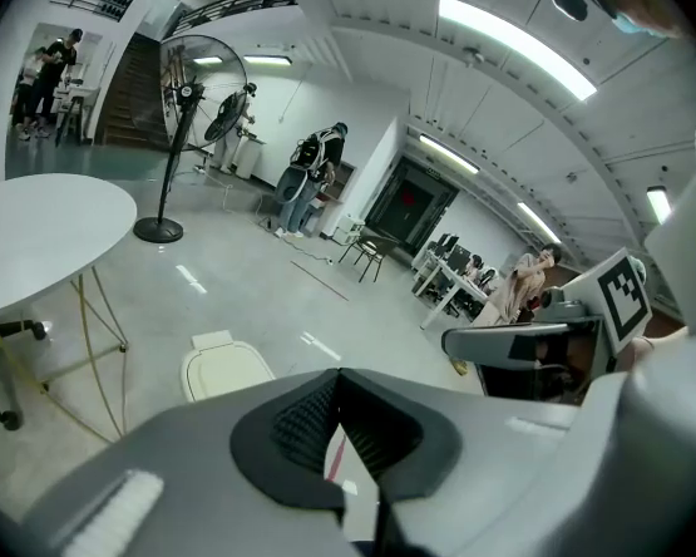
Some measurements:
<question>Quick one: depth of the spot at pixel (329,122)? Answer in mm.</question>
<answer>About 2623 mm.</answer>
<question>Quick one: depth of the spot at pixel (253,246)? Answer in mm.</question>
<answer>About 1731 mm.</answer>
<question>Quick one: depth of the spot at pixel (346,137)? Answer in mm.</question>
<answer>About 2645 mm.</answer>
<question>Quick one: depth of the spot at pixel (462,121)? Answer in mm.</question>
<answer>About 2230 mm.</answer>
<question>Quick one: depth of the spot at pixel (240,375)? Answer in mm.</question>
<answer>About 376 mm.</answer>
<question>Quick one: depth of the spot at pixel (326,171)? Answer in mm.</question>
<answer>About 2004 mm.</answer>
